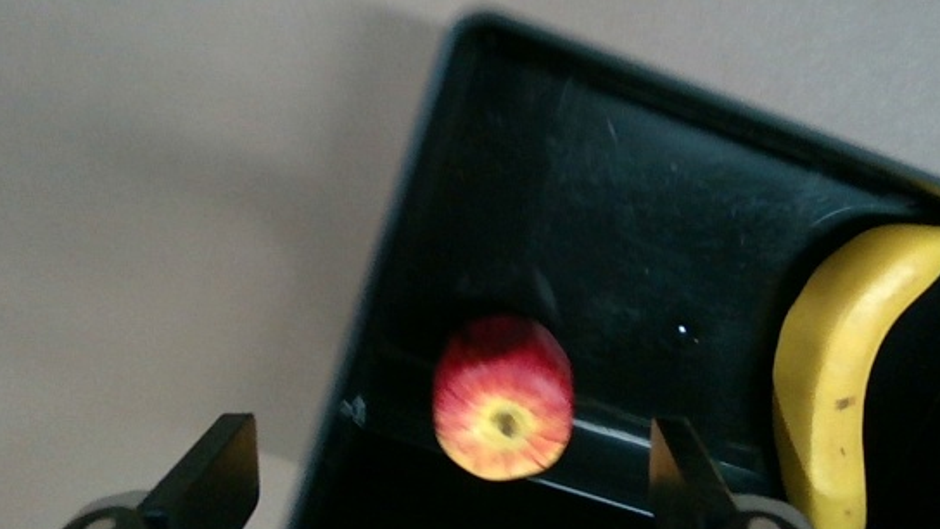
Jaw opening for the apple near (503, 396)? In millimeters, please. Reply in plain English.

roughly 62 mm

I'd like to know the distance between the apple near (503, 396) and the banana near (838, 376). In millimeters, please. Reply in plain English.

Around 161 mm.

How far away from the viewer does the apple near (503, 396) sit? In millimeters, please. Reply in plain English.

It's roughly 288 mm from the lens.

